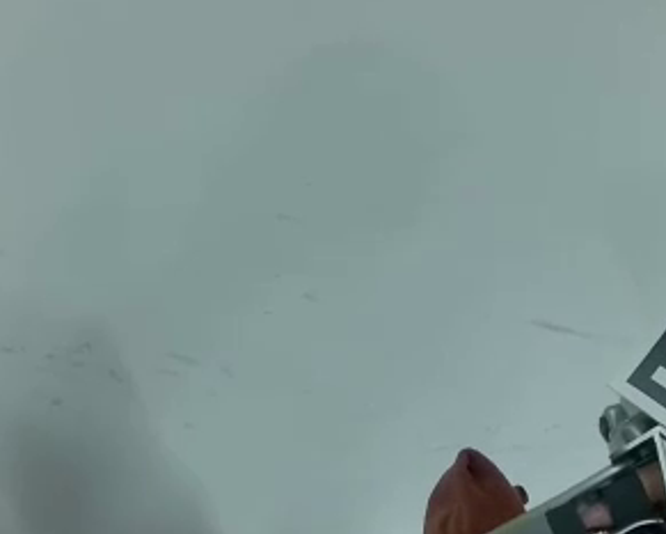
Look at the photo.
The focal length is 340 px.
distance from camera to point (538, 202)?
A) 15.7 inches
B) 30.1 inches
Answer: A
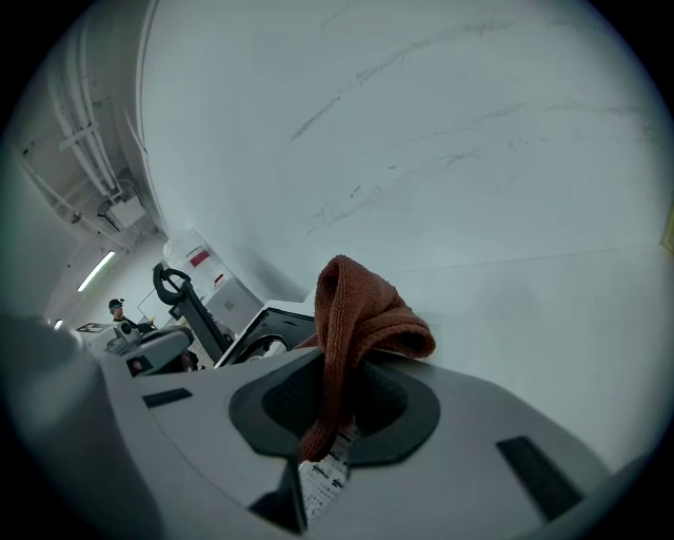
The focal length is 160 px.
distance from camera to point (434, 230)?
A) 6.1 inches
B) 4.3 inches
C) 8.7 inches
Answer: C
